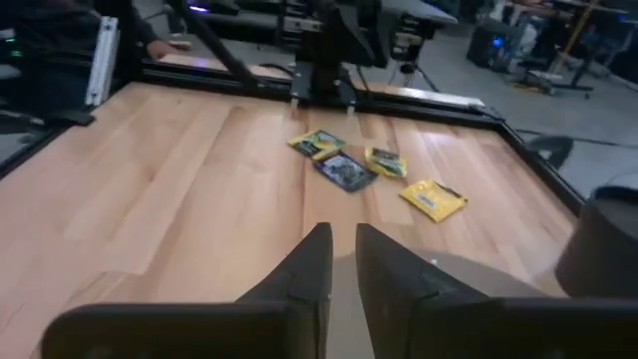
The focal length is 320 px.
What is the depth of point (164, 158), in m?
0.43
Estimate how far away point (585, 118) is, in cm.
333.5
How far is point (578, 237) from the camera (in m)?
0.32
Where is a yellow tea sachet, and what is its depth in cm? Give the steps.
Position in the image: (431, 195)
Opposite edges: (414, 183), (453, 212)
Apparent span = √((453 - 414)² + (212 - 183)²) = 49 px
Real span ≈ 6.3 cm
Depth = focal length × real span / apparent span = 320 × 6.3 / 49 = 41.1 cm
